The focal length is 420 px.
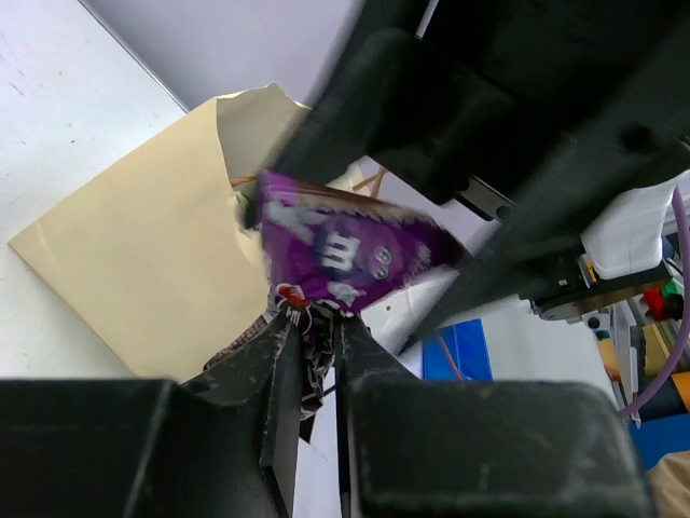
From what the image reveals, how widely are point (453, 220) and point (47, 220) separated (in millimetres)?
631

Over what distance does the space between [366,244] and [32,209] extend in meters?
0.435

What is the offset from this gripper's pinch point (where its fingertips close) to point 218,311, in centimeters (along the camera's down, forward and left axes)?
(2.0, 17.6, 8.6)

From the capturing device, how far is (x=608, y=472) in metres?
0.030

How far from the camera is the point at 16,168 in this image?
413 mm

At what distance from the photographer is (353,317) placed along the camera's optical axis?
12.5cm

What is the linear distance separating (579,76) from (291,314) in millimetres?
113

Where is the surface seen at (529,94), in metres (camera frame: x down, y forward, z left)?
(-0.055, 0.138, -0.064)

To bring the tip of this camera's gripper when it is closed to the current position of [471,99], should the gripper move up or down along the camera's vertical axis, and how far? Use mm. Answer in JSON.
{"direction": "up", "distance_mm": 75}

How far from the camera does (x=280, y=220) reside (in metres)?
0.098

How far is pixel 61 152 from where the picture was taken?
0.457m

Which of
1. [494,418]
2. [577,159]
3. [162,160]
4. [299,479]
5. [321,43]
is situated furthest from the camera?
[321,43]

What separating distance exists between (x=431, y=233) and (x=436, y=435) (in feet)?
0.285

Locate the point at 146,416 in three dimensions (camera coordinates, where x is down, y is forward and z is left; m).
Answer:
(0.013, 0.035, 0.016)

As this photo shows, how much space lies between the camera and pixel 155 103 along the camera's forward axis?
0.600 m

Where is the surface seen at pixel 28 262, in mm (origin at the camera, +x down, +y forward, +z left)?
(0, 384, 283)

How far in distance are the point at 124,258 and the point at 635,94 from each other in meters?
0.332

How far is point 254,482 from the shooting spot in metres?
0.067

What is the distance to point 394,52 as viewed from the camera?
0.135 metres

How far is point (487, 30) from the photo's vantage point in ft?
0.449

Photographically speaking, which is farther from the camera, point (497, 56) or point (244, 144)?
point (244, 144)

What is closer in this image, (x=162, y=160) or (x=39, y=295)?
(x=162, y=160)

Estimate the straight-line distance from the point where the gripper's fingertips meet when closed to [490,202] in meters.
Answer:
0.079

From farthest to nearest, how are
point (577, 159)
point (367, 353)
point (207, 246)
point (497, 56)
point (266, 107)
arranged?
point (266, 107), point (207, 246), point (497, 56), point (577, 159), point (367, 353)

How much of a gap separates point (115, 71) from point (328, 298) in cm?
60.4

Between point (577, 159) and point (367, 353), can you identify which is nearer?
point (367, 353)

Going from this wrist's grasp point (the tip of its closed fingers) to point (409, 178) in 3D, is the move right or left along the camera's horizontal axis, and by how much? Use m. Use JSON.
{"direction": "right", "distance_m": 0.036}
